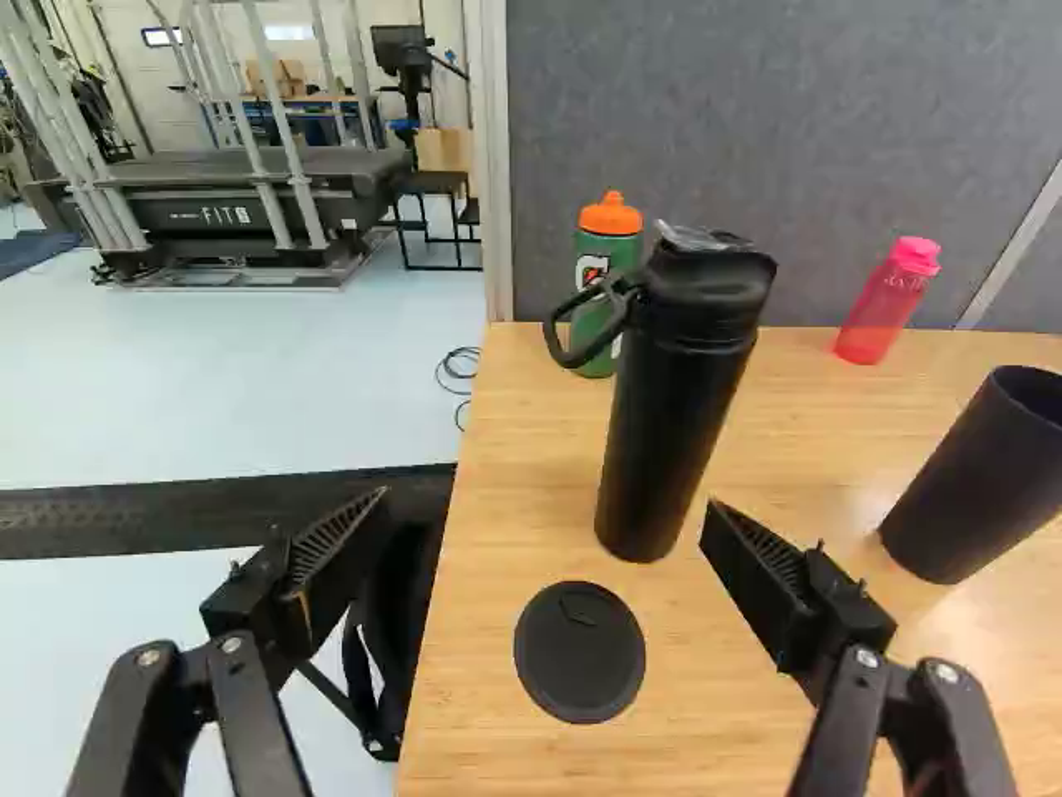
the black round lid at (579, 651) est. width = 3.5 in
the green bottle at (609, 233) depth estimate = 16.4 in
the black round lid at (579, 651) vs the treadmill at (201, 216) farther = The treadmill
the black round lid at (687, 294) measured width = 2.3 in
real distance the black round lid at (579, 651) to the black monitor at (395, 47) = 208.3 in
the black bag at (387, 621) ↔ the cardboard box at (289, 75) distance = 213.4 in
